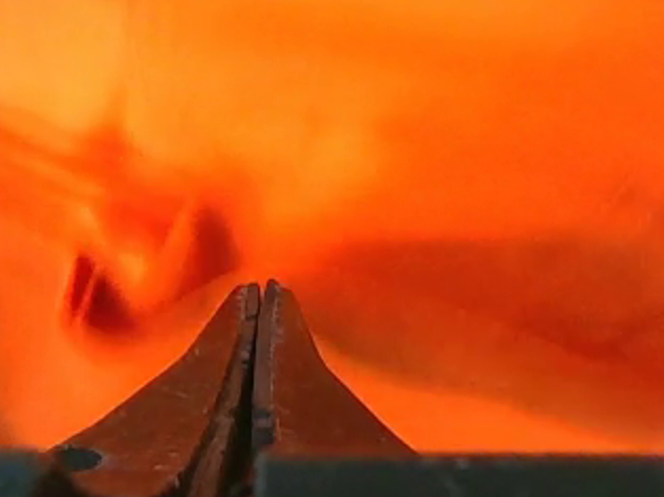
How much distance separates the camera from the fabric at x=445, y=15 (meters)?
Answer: 0.141 m
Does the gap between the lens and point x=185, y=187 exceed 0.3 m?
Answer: No
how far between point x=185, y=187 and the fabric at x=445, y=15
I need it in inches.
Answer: 2.5 in
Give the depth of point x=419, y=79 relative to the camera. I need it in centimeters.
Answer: 14.7 cm
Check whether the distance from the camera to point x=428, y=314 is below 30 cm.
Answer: Yes
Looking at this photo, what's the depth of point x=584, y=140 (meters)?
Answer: 0.143 m
